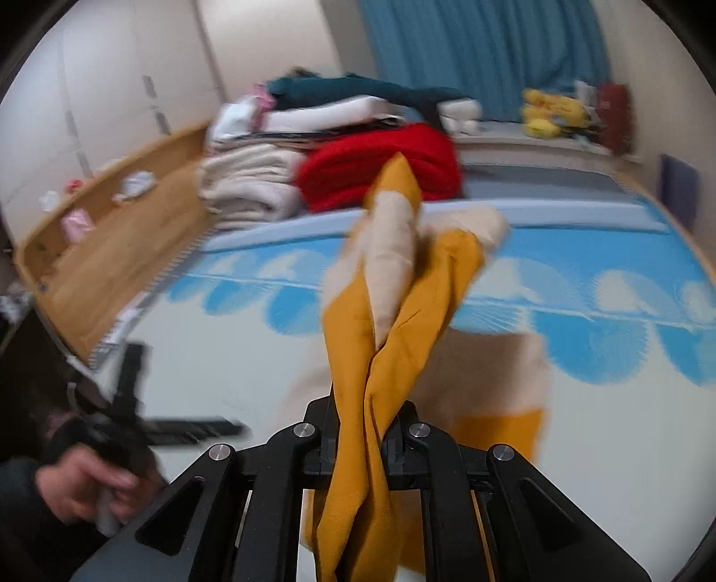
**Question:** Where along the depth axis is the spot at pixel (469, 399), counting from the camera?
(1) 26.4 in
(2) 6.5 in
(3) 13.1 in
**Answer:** (3) 13.1 in

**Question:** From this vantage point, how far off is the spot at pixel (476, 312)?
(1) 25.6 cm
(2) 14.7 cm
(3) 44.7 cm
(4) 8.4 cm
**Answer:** (3) 44.7 cm

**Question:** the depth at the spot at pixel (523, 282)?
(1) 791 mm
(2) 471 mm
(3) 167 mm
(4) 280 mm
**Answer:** (2) 471 mm

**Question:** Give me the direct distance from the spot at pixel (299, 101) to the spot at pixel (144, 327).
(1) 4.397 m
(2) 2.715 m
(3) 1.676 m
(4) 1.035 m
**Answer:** (4) 1.035 m

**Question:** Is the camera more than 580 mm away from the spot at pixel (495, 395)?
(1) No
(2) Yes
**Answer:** (1) No

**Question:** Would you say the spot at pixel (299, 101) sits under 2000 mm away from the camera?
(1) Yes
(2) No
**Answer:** (1) Yes

